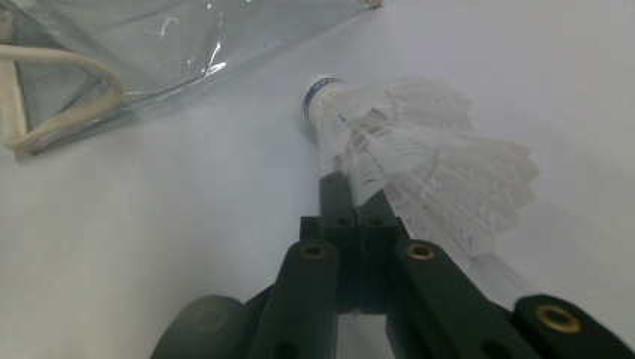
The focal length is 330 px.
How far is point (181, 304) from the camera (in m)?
0.127
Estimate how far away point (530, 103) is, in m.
0.166
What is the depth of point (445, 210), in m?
0.108
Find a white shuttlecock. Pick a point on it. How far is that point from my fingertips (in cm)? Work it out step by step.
Where the fingertips would meet: at (342, 198), depth ≈ 11.2 cm
White shuttlecock: at (453, 175), depth ≈ 10.9 cm
Forward = object depth − fingertip depth = 10.9 − 11.2 = -0.3 cm
Right of the fingertips ≈ 3.7 cm
Down from the fingertips ≈ -0.8 cm
Total distance = √(forward² + right² + down²) = √((-0.3)² + 3.7² + (-0.8)²) = 3.8 cm
